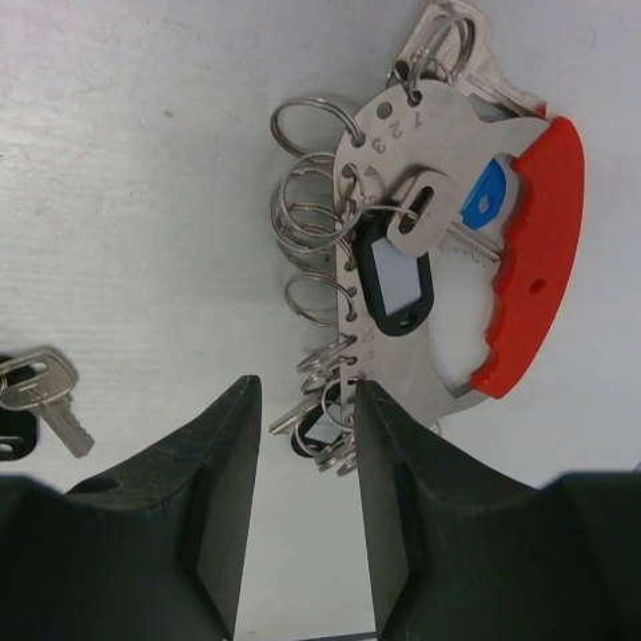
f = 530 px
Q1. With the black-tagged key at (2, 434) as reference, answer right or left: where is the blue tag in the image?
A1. Right.

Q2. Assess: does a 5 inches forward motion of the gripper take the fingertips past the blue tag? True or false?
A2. True.

